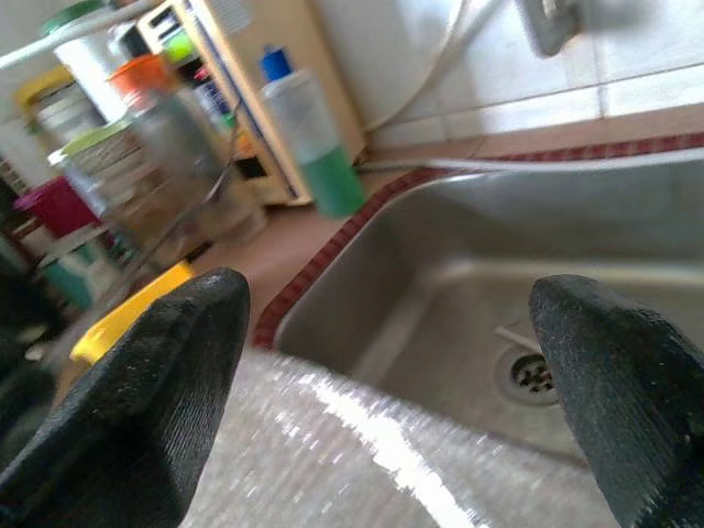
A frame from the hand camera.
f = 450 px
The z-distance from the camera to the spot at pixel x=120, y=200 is 0.560 meters.
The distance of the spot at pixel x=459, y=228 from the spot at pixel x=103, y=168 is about 0.449 meters.
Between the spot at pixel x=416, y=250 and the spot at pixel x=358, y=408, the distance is 0.330 meters.
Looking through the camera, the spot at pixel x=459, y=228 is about 0.548 meters away.
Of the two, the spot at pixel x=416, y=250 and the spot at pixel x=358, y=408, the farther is the spot at pixel x=416, y=250.
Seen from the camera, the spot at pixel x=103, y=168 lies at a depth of 0.551 meters.
